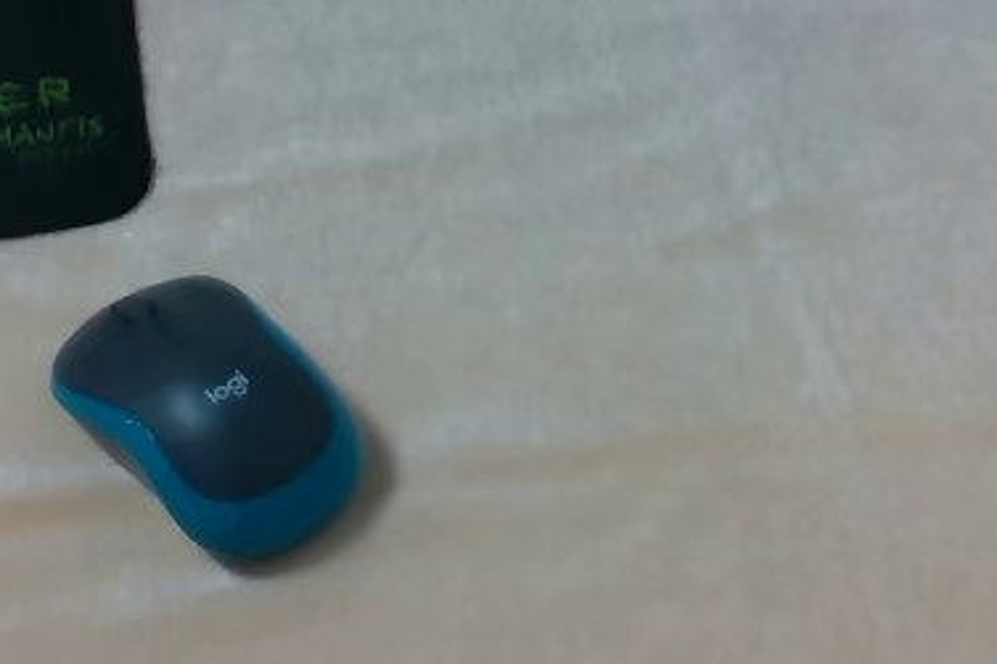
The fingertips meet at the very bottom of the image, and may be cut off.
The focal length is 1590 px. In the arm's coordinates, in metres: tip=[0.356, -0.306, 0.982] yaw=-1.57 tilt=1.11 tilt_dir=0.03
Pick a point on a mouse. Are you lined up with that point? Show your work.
Mouse: pixel (183, 376)
Going straight down, the gripper lands: below the picture
Offset right in the picture ~ -0.081 m
Offset up in the picture ~ 0.185 m
Picture right, in the arm's axes = (cos(yaw), sin(yaw)) = (cos(-1.57), sin(-1.57)) = (0.001, -1.000)
Picture up, in the arm's axes = (-sin(yaw), cos(yaw)) = (1.000, 0.001)
Move = offset right * picture right + offset up * picture up = -0.081 * (0.001, -1.000) + 0.185 * (1.000, 0.001) = (0.185, 0.081) m
New position = tip + move = (0.356, -0.306) + (0.185, 0.081) = (0.541, -0.225) m
Distance to move = sqrt(0.185**2 + 0.081**2) = 0.202 m
Lined up (within 0.02 m)? 0.202 >= 0.02, so no
